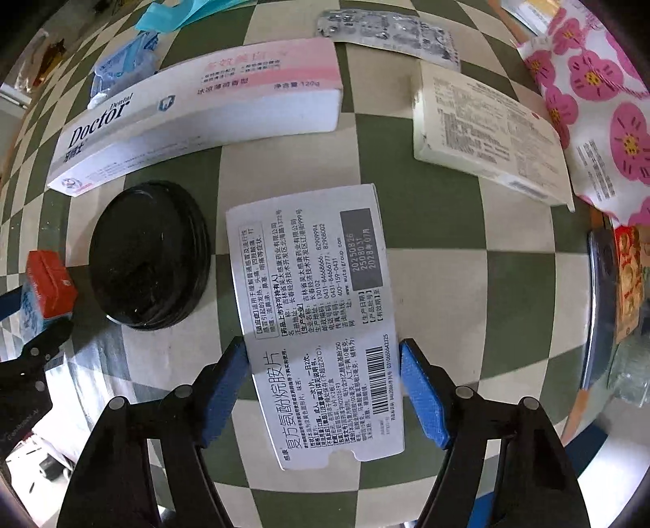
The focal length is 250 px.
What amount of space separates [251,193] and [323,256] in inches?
2.29

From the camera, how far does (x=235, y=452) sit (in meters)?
0.129

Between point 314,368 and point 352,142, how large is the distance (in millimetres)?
124

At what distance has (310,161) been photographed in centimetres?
13.0

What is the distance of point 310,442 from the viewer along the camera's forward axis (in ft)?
0.359

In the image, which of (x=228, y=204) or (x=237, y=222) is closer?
(x=237, y=222)

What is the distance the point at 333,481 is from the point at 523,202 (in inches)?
9.41

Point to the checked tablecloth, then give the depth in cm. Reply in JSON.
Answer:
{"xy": [516, 284], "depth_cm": 13.4}

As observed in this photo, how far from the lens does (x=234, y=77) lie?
0.090 metres

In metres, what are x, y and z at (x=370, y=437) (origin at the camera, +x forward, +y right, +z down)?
(0.110, 0.024, 0.084)

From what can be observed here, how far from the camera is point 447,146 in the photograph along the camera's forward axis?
0.385ft

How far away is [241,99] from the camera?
0.302 ft

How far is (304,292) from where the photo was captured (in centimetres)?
10.9

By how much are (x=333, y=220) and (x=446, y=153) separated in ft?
0.263

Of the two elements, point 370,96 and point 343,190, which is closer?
point 343,190

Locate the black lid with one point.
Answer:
[150,254]

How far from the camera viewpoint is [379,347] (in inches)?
4.31

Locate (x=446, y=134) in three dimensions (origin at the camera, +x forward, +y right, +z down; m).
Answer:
(0.117, 0.073, -0.084)

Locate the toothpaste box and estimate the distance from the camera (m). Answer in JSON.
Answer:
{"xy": [195, 110], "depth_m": 0.091}

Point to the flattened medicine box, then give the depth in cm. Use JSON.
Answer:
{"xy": [315, 325], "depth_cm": 10.9}

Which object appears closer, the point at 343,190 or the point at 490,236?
the point at 343,190
